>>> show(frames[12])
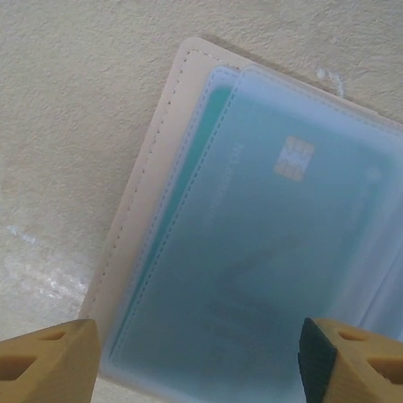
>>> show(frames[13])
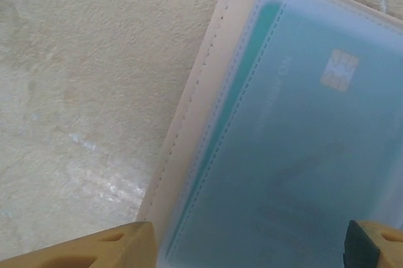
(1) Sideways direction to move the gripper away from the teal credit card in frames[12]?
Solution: left
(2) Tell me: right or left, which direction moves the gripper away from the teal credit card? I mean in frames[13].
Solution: left
